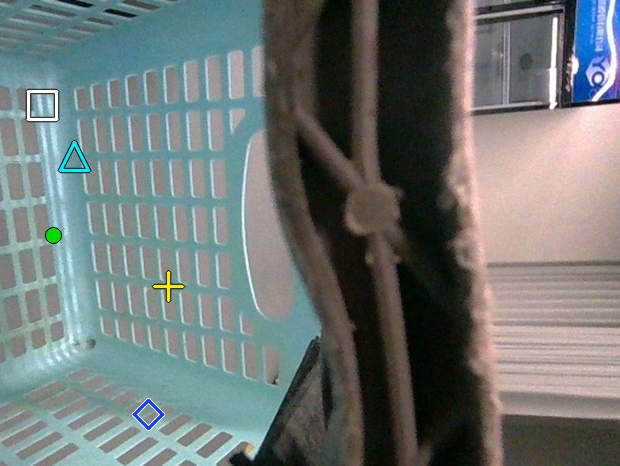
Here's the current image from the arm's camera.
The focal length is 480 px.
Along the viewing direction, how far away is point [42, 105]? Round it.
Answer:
approximately 12 inches
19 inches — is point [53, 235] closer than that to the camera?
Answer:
yes
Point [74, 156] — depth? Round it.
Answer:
approximately 12 inches
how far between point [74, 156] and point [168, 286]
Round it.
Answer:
approximately 4 inches
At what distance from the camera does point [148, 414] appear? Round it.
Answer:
approximately 11 inches
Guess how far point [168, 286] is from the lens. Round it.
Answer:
approximately 12 inches
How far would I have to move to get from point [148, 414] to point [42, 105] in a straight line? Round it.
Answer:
approximately 8 inches
